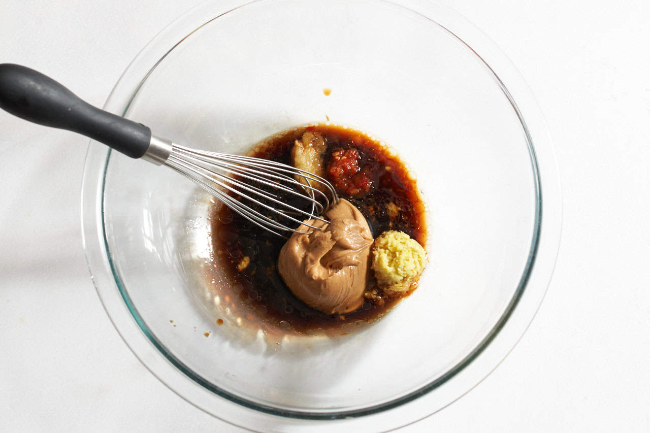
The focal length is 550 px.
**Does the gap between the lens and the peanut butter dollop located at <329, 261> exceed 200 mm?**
Yes.

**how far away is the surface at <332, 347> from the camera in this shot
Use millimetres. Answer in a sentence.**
The distance between the lens and the surface at <332, 347> is 350 mm.

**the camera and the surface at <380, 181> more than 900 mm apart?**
No.

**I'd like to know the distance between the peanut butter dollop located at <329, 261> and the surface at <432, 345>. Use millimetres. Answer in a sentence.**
From the peanut butter dollop located at <329, 261> to the surface at <432, 345> it is 81 mm.

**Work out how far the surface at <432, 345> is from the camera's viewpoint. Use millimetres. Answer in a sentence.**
The camera is separated from the surface at <432, 345> by 334 mm.

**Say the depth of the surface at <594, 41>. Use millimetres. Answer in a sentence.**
The surface at <594, 41> is at a depth of 374 mm.

